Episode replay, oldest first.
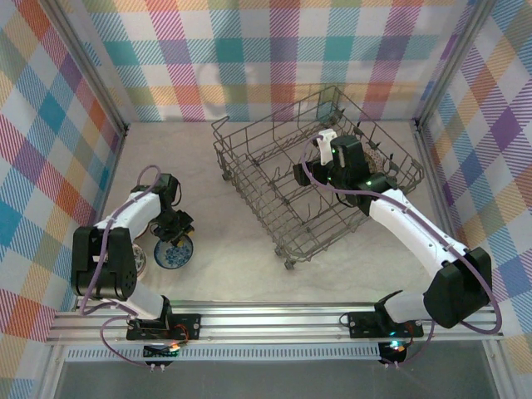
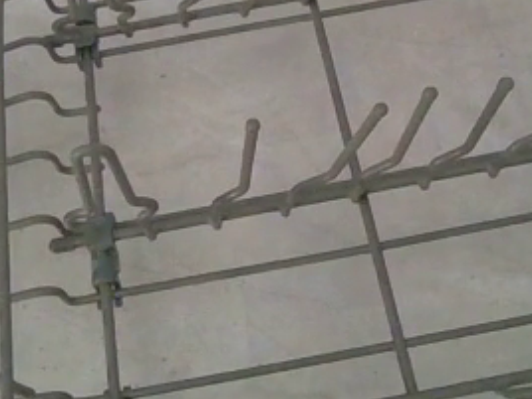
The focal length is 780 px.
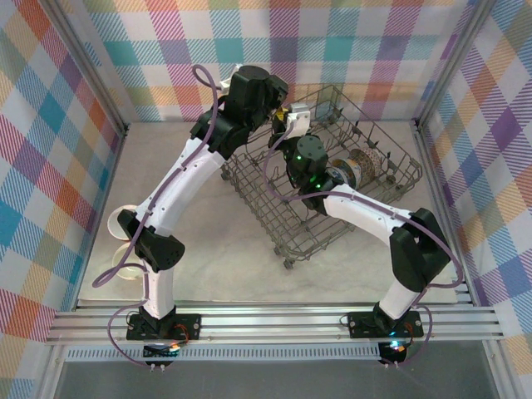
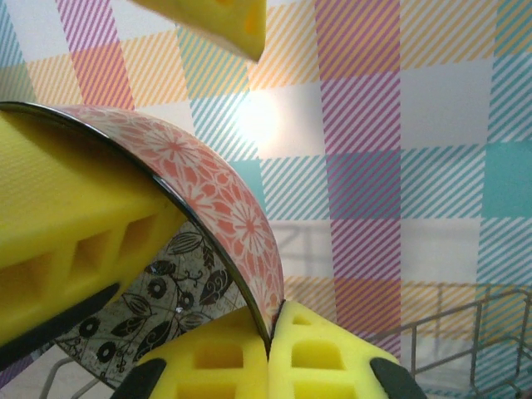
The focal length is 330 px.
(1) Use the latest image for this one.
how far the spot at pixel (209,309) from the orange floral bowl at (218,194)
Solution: 7.8 cm
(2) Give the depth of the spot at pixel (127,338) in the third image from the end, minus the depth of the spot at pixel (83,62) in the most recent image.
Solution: -12.0 cm
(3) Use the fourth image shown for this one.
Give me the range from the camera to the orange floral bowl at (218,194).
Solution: 8.2 cm
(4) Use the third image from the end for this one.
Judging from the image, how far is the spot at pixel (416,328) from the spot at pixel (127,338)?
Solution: 12.3 cm
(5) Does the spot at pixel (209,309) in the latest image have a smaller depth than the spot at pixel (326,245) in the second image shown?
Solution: yes
